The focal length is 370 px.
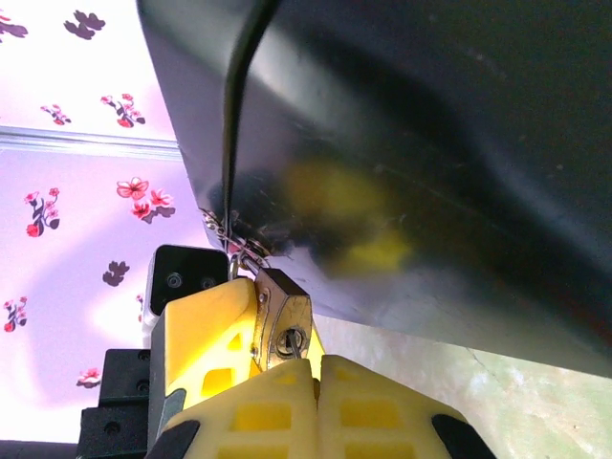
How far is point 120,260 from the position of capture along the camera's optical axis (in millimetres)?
806

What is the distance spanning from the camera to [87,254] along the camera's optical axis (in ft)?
2.609

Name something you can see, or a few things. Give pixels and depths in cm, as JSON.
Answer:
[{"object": "padlock", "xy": [284, 326], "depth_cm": 10.6}]

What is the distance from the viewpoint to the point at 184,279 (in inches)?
7.96

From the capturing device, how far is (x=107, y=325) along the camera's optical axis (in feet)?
2.495

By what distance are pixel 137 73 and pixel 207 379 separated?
0.715m

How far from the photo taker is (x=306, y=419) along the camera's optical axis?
6.3 centimetres

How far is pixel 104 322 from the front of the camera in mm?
761

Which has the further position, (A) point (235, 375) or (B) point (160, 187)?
(B) point (160, 187)

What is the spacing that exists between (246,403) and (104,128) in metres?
0.915

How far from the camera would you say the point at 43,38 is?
0.608 meters

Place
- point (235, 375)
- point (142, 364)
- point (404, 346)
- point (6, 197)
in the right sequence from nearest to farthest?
point (235, 375) < point (142, 364) < point (404, 346) < point (6, 197)

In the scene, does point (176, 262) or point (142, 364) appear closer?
point (142, 364)

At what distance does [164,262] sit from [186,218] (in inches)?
27.57

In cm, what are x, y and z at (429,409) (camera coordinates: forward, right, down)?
(6.5, 2.1, 3.2)

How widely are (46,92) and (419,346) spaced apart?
0.817m

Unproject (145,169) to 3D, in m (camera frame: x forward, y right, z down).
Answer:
(0.880, -0.387, -0.144)

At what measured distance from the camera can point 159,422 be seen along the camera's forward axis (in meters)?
0.114
